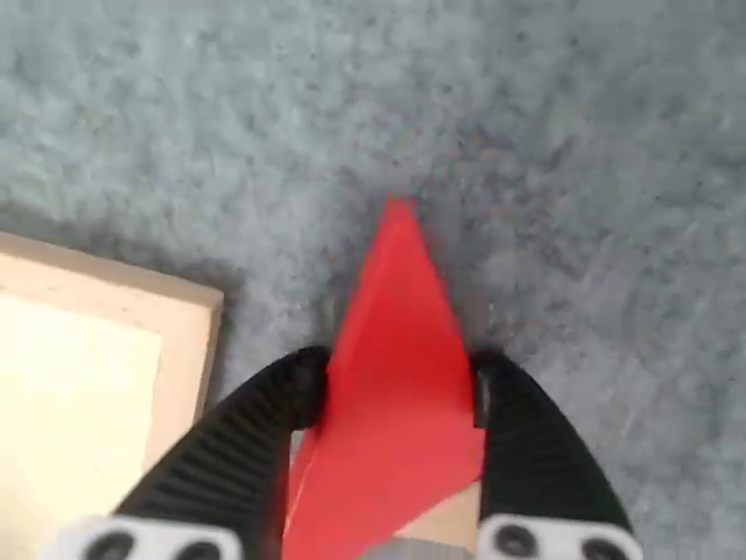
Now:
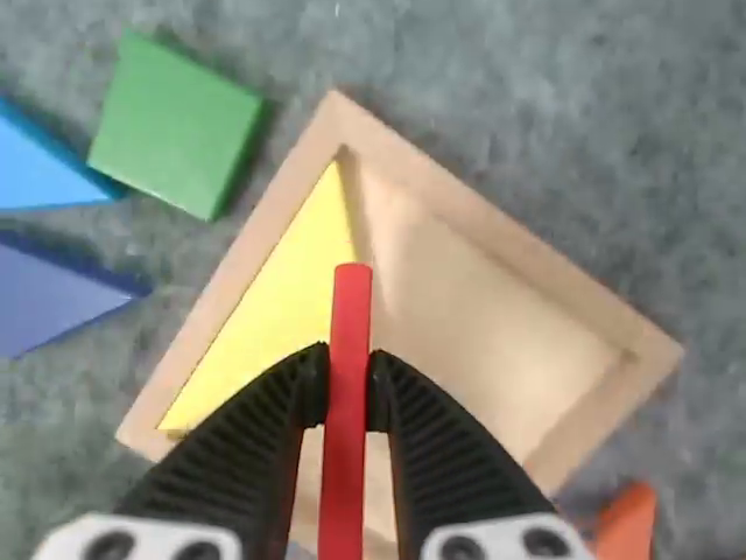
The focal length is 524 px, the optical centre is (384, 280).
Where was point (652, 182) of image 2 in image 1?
[67, 101]
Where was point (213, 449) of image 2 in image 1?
on the gripper
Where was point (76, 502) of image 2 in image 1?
out of view
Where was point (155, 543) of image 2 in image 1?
on the gripper
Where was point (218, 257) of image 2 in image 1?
out of view
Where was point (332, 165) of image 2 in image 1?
out of view
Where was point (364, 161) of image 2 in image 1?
out of view
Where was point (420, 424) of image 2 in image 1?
on the gripper
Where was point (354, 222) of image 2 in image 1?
out of view
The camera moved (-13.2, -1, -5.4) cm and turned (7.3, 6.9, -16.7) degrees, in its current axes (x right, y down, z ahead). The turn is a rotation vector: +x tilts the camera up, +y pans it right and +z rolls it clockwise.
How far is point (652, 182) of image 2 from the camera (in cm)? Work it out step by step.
Same point in image 1: (67, 101)
Lens distortion: small
With the camera's turn undone = (67, 101) rotated by (-7.3, -6.9, 16.7) degrees = (52, 68)
Disparity in x = 52 − 652 = -600 px
Pixels from centre = 52 − 384 = -332 px
Depth = (focal length × move right − pixels from centre × move ahead) / disparity = (524 × (-13.2) − (-332) × (-5.4)) / (-600) = (-6916.8 − 1792.8) / (-600) = -8709.6 / (-600) = 14.5 cm
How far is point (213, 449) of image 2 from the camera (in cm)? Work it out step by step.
Same point in image 1: it moves with the camera, so can't triangulate
Depth by eye ≈ 9.1 cm
